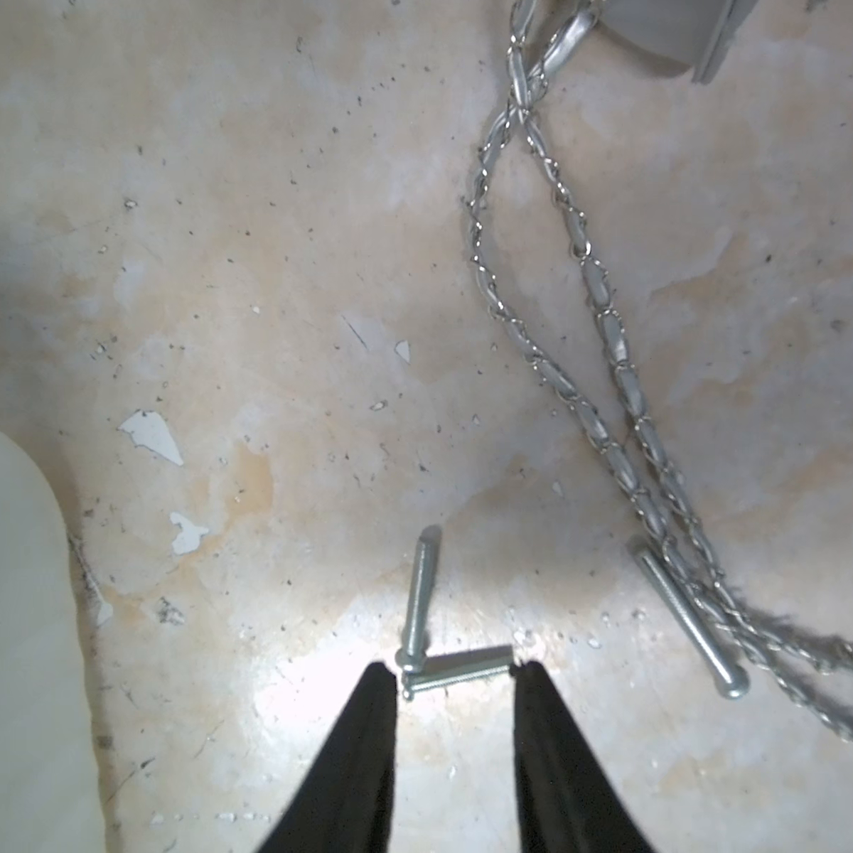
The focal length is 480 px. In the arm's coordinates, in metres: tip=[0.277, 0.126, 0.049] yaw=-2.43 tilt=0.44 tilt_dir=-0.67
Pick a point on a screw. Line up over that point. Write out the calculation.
Screw: pixel (426, 549)
Going straight down, the gripper lands at: (440, 609)
Gap right in the image: about -0.004 m
Gap up in the image: about 0.017 m
Image right, in the arm's axes = (cos(yaw), sin(yaw)) = (cos(-2.43), sin(-2.43)) = (-0.757, -0.653)
Image up, in the arm's axes = (-sin(yaw), cos(yaw)) = (0.653, -0.757)
Move = gap right * image right + gap up * image up = -0.004 * (-0.757, -0.653) + 0.017 * (0.653, -0.757) = (0.014, -0.010) m
Goal = tip + move = (0.277, 0.126) + (0.014, -0.010) = (0.291, 0.116) m
Length of the move = sqrt(0.014^2 + (-0.010)^2) = 0.017 m
Already lined up (within 0.02 m)? 0.017 < 0.02, so yes
